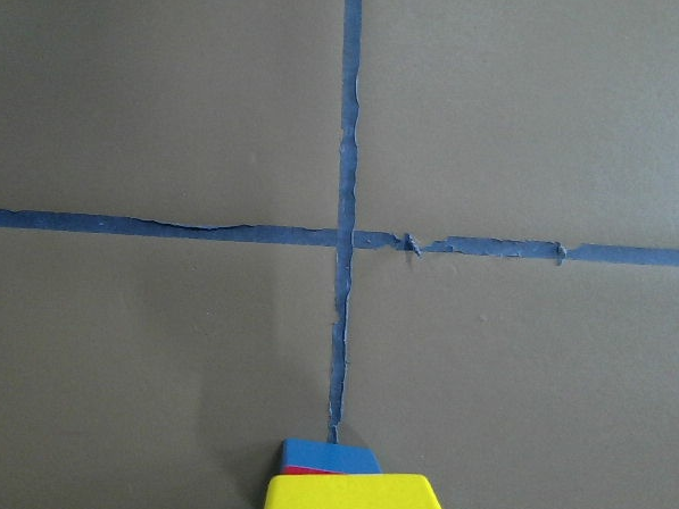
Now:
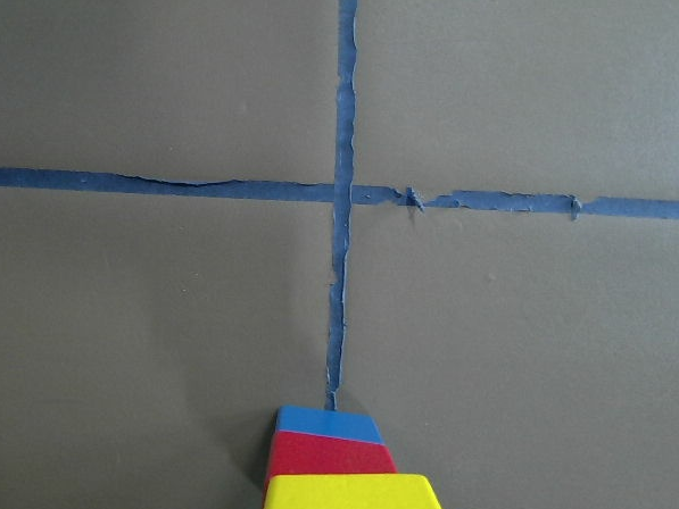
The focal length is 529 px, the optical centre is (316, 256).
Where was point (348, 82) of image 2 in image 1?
[351, 135]
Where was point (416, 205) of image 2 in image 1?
[414, 250]
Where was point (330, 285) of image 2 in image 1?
[332, 324]
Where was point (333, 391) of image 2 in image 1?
[335, 425]
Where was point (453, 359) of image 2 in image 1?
[447, 395]
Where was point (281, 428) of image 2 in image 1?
[285, 459]
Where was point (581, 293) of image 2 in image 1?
[566, 333]
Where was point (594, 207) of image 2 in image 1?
[578, 253]
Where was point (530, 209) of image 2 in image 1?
[519, 254]
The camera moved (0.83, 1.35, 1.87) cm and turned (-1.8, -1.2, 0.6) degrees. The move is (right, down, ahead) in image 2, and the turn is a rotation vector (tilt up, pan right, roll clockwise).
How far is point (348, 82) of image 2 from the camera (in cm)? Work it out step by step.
Same point in image 1: (351, 135)
Lens distortion: small
With the camera's turn undone = (351, 135) rotated by (1.8, 1.2, -0.6) degrees = (361, 117)
Parallax in y = 117 - 82 = 35 px
Pixels from centre = 117 - 256 = -139 px
Depth = (focal length · move down - pixels from centre · move ahead) / parallax = (529 · 1.35 - (-139) · 1.87) / 35 = (714.15 - (-259.93)) / 35 = 974.08 / 35 = 27.8 cm
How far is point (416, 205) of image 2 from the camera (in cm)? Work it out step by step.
Same point in image 1: (414, 250)
Lens distortion: small
With the camera's turn undone = (414, 250) rotated by (1.8, 1.2, -0.6) degrees = (425, 232)
Parallax in y = 232 - 205 = 27 px
Pixels from centre = 232 - 256 = -24 px
Depth = (focal length · move down - pixels from centre · move ahead) / parallax = (529 · 1.35 - (-24) · 1.87) / 27 = (714.15 - (-44.88)) / 27 = 759.03 / 27 = 28.1 cm
